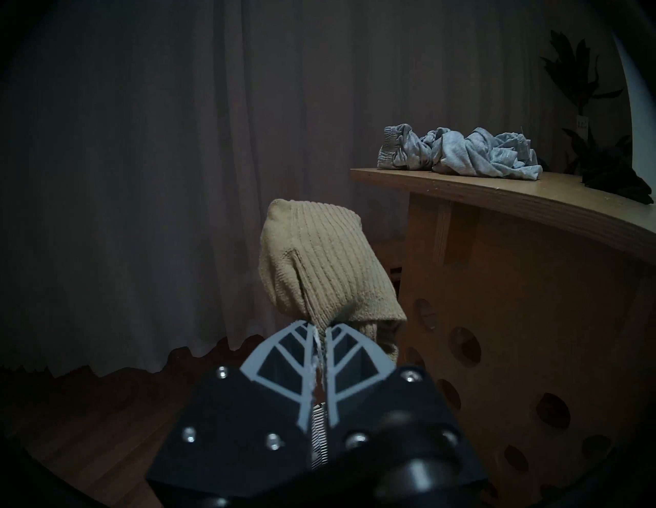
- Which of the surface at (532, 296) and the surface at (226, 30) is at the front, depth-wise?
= surface at (532, 296)
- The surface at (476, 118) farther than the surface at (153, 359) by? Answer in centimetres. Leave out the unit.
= 13.9
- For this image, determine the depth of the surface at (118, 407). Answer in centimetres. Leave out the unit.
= 73.5
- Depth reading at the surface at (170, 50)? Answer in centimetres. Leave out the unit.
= 65.3
